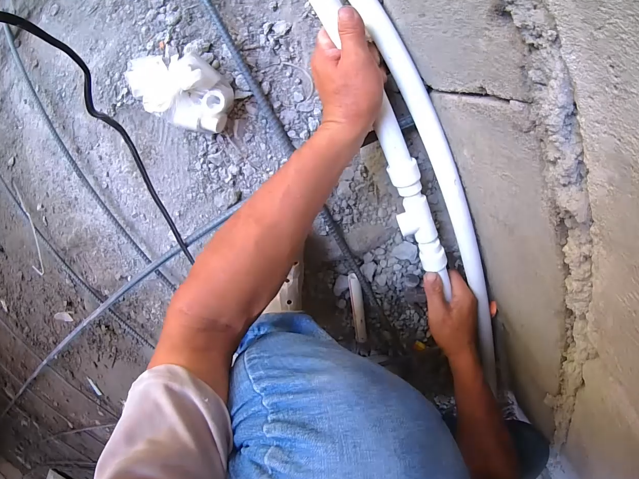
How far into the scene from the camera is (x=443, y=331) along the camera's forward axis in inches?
14.68

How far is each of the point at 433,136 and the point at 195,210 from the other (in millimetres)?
337

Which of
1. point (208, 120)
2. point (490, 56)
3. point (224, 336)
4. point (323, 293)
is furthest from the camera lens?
point (323, 293)

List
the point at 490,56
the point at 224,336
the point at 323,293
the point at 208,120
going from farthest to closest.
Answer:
the point at 323,293 > the point at 208,120 > the point at 224,336 > the point at 490,56

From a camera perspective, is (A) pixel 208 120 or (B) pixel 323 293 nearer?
(A) pixel 208 120

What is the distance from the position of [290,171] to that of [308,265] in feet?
0.90

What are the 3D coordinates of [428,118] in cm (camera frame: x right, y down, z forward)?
(11.0, -13.0, 30.1)

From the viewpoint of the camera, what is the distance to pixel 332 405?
0.453 feet

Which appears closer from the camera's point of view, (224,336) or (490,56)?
(490,56)

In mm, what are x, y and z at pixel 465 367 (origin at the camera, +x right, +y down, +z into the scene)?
(191, 168, 361)

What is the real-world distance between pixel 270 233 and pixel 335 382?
14.8 cm

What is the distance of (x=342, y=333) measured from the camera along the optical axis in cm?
59.9

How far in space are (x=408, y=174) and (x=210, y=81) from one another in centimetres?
25.2

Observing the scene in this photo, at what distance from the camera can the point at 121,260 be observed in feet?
1.62

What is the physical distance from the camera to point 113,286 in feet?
1.70

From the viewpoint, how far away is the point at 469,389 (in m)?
0.35

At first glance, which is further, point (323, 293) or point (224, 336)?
point (323, 293)

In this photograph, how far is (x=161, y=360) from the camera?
0.679ft

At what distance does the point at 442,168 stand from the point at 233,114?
10.38 inches

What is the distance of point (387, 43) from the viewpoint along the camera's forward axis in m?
0.26

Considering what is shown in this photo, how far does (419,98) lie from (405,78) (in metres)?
0.03

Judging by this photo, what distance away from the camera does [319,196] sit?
0.939 ft

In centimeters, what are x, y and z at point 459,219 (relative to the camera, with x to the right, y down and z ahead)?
(17.0, -2.7, 36.1)
